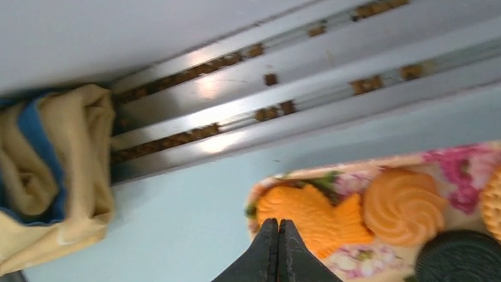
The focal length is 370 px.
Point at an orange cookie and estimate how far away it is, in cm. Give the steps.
Position in the image: (330, 225)
Edges: (257, 209), (369, 232)
Span in pixels = √((369 - 257)² + (232 - 209)²) = 114 px
Real span ≈ 6.1 cm
Depth = focal length × real span / span in pixels = 370 × 6.1 / 114 = 19.8 cm
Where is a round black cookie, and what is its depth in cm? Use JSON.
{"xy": [463, 264], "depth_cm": 17.6}
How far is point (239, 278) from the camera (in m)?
0.088
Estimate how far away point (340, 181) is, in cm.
19.6
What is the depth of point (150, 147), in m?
0.256
